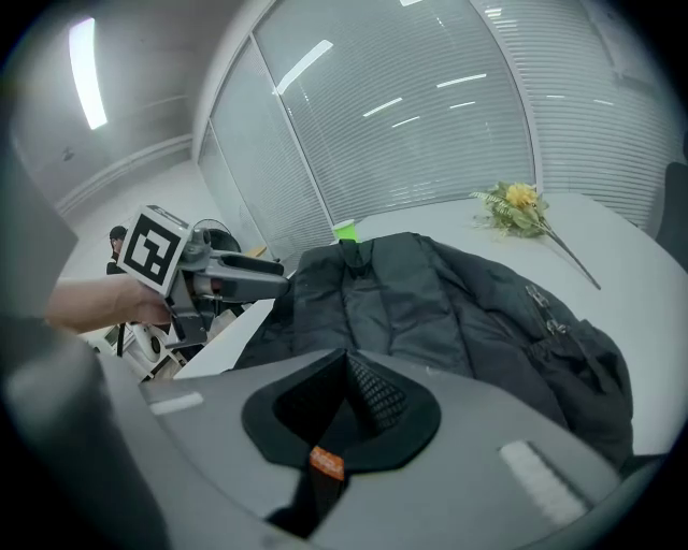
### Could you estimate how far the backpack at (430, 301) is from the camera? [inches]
5.9

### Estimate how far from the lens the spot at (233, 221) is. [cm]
197.4

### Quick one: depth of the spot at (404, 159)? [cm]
62.4

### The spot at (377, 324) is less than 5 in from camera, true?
No.

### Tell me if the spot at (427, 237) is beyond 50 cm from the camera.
No.

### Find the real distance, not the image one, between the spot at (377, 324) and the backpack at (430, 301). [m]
0.064

